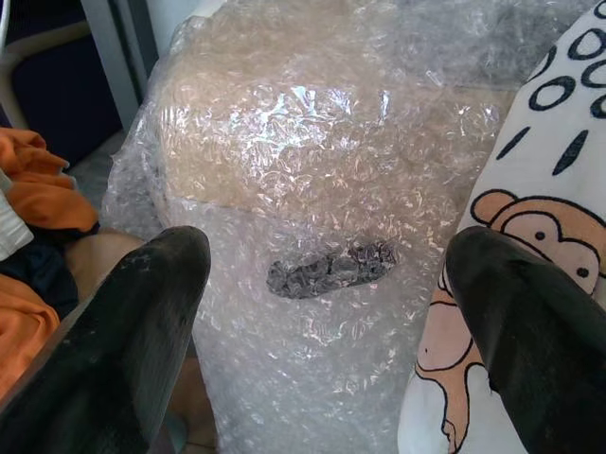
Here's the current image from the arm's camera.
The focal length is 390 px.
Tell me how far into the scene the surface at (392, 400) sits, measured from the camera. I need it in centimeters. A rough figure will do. 17 cm.
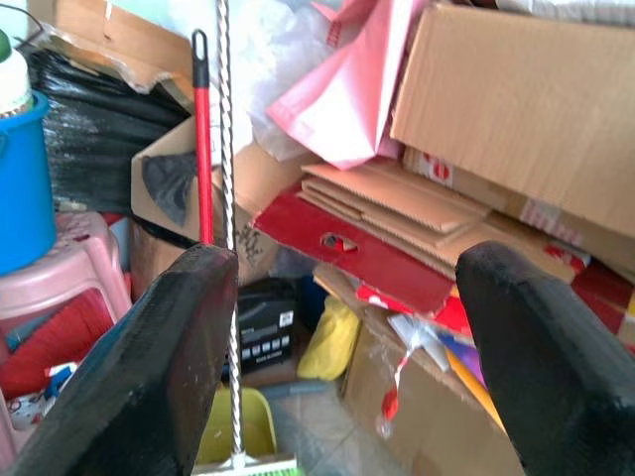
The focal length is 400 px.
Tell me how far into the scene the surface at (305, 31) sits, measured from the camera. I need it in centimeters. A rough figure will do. 74 cm.
